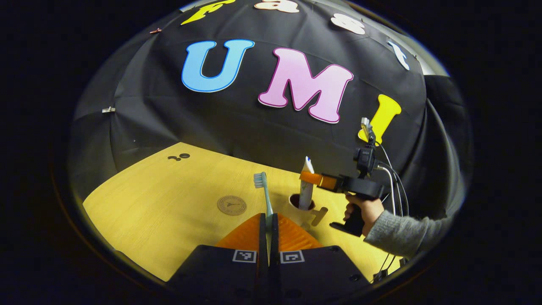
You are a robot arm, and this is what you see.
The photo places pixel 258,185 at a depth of 17.1 centimetres.
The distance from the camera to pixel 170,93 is 46.8 centimetres.
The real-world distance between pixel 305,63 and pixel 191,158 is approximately 70.1 centimetres.
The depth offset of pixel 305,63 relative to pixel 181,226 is 17.2 centimetres.
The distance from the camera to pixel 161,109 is 50.5 centimetres.
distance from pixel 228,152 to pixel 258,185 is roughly 56.0 centimetres
